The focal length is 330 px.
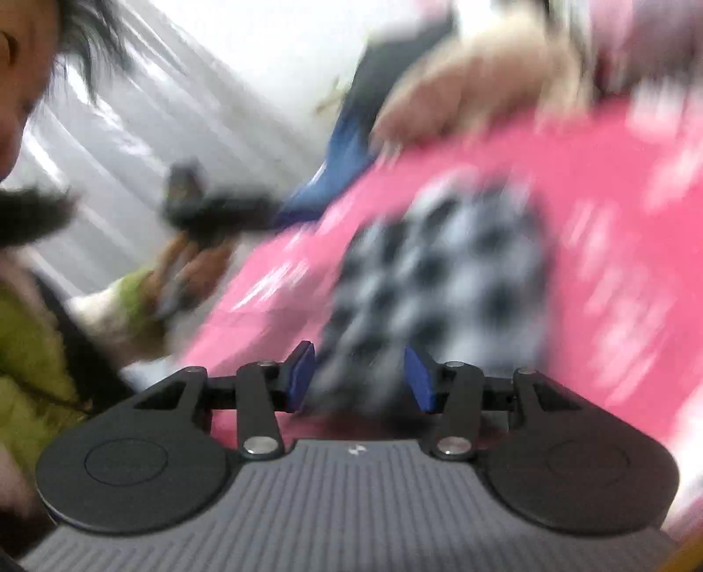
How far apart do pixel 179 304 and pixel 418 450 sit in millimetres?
359

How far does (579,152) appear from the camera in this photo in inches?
11.09

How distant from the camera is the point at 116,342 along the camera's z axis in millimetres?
324

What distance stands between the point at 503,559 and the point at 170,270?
0.41 metres

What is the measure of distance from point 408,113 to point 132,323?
48.7 cm

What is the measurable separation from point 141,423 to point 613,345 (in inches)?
9.55

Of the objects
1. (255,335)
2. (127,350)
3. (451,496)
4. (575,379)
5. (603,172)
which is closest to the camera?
(451,496)

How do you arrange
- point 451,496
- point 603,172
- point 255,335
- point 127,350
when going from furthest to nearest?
point 255,335, point 127,350, point 603,172, point 451,496

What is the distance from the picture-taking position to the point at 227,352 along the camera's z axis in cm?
52.7

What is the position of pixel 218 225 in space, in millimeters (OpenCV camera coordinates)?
(-150, -77, 324)

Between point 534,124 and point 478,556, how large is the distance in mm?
491

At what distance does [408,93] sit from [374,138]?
0.15 metres

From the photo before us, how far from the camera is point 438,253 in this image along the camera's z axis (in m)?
0.31

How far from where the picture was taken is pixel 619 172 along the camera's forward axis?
8.96 inches

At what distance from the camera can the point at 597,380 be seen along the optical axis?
16.4 cm

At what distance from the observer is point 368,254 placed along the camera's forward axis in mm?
395

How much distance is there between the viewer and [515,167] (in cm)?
34.2

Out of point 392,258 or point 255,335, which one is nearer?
point 392,258

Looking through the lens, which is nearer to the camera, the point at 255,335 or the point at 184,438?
the point at 184,438

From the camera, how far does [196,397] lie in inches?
2.92

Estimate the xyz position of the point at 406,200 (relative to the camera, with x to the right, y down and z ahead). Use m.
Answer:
(0.071, -0.145, 0.478)

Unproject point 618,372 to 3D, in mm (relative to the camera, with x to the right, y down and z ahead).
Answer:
(164, 47, 156)

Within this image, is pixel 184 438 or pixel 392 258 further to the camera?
pixel 392 258
